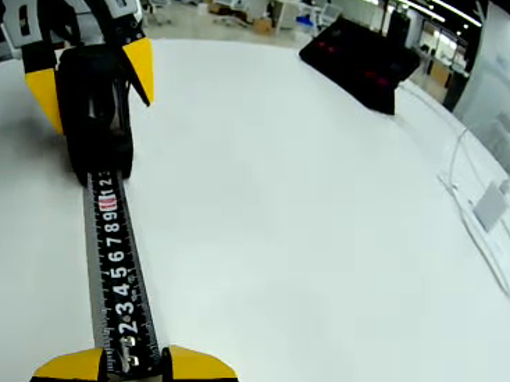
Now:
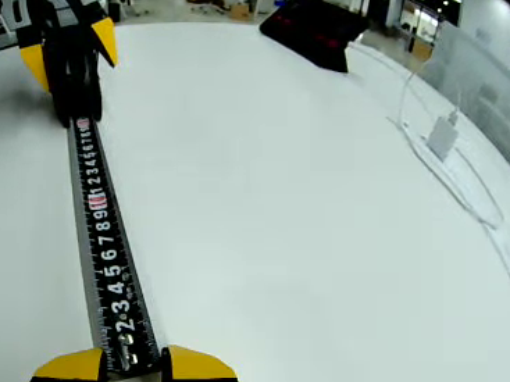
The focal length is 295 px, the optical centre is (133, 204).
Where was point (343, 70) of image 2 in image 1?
[390, 112]
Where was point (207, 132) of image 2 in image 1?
[259, 206]
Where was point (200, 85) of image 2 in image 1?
[246, 130]
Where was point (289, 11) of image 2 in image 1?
[331, 38]
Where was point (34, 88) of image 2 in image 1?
[43, 119]
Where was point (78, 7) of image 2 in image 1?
[106, 20]
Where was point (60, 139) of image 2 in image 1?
[72, 203]
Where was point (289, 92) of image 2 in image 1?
[343, 143]
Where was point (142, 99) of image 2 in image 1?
[177, 147]
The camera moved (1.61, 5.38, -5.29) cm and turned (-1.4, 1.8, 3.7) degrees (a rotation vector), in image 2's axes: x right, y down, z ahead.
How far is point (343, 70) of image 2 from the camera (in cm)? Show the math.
Same point in image 1: (390, 112)
Lens distortion: too large to triangulate
Depth ≈ 37.8 cm
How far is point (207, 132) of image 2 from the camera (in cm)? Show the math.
Same point in image 1: (259, 206)
Lens distortion: too large to triangulate
Depth ≈ 24.5 cm
